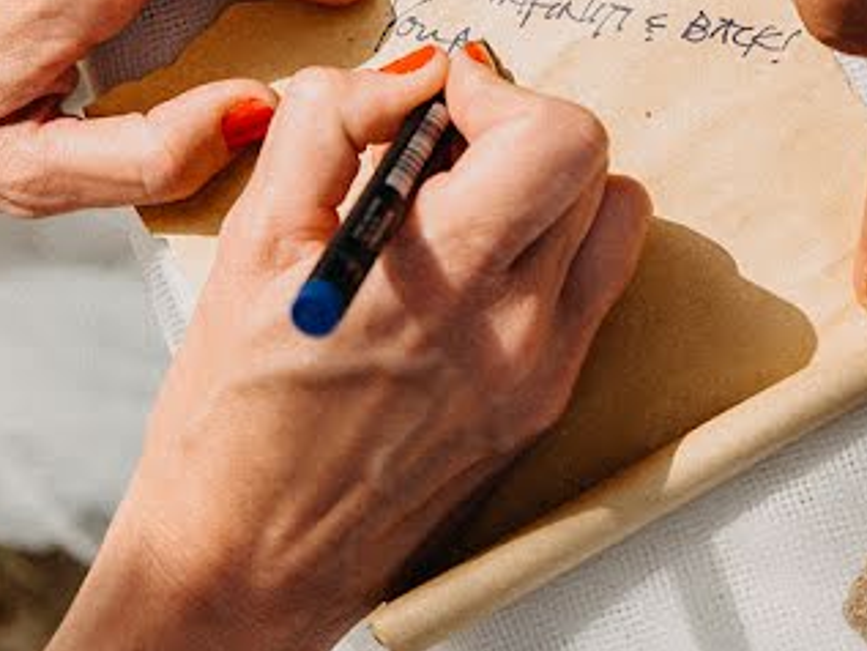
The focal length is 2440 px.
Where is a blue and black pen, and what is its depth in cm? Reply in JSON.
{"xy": [378, 211], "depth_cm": 54.6}
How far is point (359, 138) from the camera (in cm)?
57.0
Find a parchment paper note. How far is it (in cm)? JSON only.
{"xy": [679, 124], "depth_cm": 57.7}
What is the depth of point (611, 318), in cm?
56.7
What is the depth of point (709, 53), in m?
0.581
